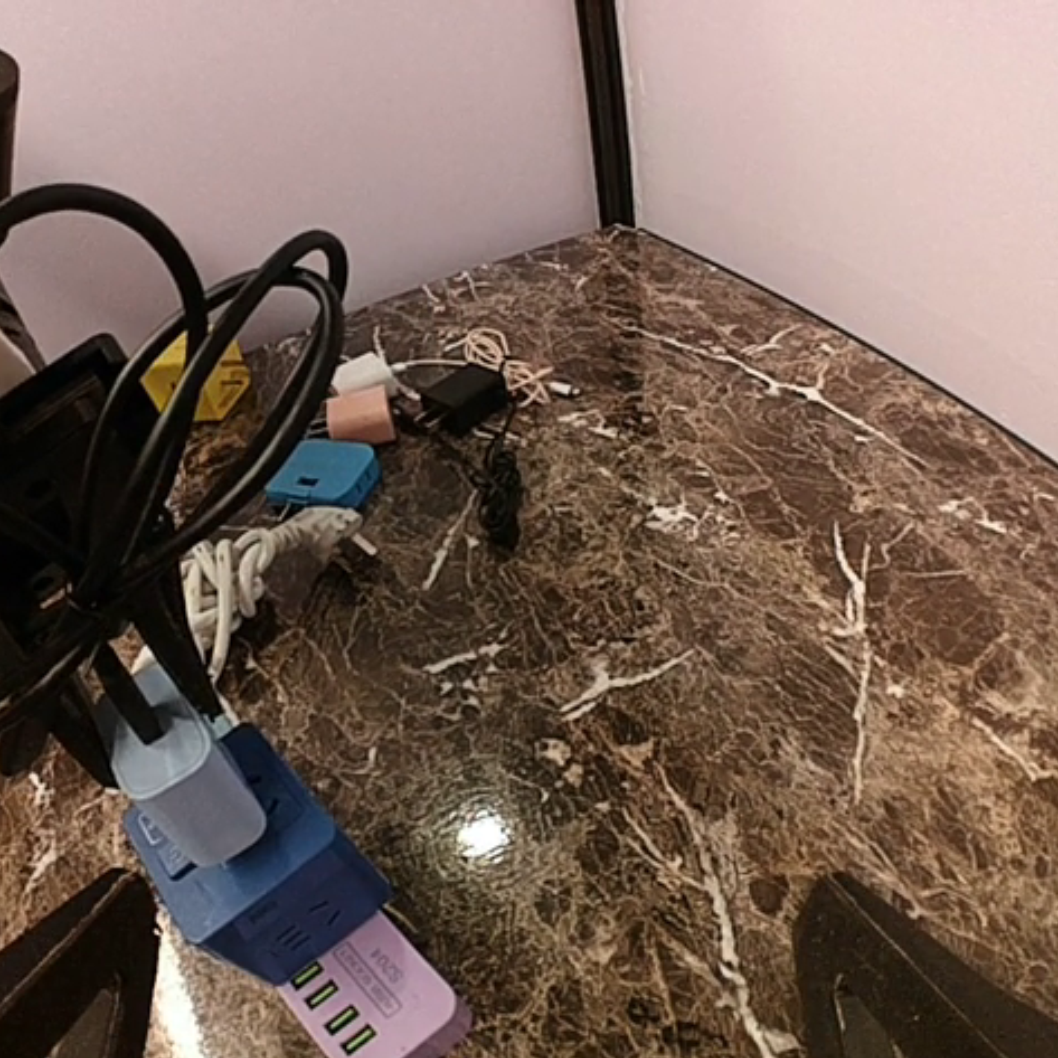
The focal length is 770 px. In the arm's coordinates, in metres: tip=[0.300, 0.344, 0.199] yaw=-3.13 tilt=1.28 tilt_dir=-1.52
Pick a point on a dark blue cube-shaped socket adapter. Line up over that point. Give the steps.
Dark blue cube-shaped socket adapter: pixel (271, 875)
Where the gripper would land: below the image
Gap right in the image ≈ -0.076 m
Gap up in the image ≈ 0.052 m
Image right, in the arm's axes = (cos(yaw), sin(yaw)) = (cos(-3.13), sin(-3.13)) = (-1.000, -0.012)
Image up, in the arm's axes = (-sin(yaw), cos(yaw)) = (0.012, -1.000)
Move = gap right * image right + gap up * image up = -0.076 * (-1.000, -0.012) + 0.052 * (0.012, -1.000) = (0.077, -0.051) m
Target = tip + move = (0.300, 0.344) + (0.077, -0.051) = (0.377, 0.293) m
Length of the move = sqrt(0.077^2 + (-0.051)^2) = 0.092 m
Lined up already (within 0.02 m)? 0.092 >= 0.02, so no
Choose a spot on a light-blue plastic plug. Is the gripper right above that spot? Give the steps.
Light-blue plastic plug: pixel (189, 788)
Where the gripper would land: below the image
Gap right in the image ≈ -0.080 m
Gap up in the image ≈ 0.055 m
Image right, in the arm's axes = (cos(yaw), sin(yaw)) = (cos(-3.13), sin(-3.13)) = (-1.000, -0.012)
Image up, in the arm's axes = (-sin(yaw), cos(yaw)) = (0.012, -1.000)
Move = gap right * image right + gap up * image up = -0.080 * (-1.000, -0.012) + 0.055 * (0.012, -1.000) = (0.081, -0.054) m
Target = tip + move = (0.300, 0.344) + (0.081, -0.054) = (0.381, 0.290) m
Length of the move = sqrt(0.081^2 + (-0.054)^2) = 0.097 m
Lined up (within 0.02 m)? 0.097 >= 0.02, so no
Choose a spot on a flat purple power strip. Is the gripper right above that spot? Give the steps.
Flat purple power strip: pixel (385, 1009)
Where the gripper would land: below the image
Gap right in the image ≈ -0.055 m
Gap up in the image ≈ 0.026 m
Image right, in the arm's axes = (cos(yaw), sin(yaw)) = (cos(-3.13), sin(-3.13)) = (-1.000, -0.012)
Image up, in the arm's axes = (-sin(yaw), cos(yaw)) = (0.012, -1.000)
Move = gap right * image right + gap up * image up = -0.055 * (-1.000, -0.012) + 0.026 * (0.012, -1.000) = (0.055, -0.025) m
Target = tip + move = (0.300, 0.344) + (0.055, -0.025) = (0.355, 0.319) m
Length of the move = sqrt(0.055^2 + (-0.025)^2) = 0.060 m
Lined up (within 0.02 m)? 0.060 >= 0.02, so no
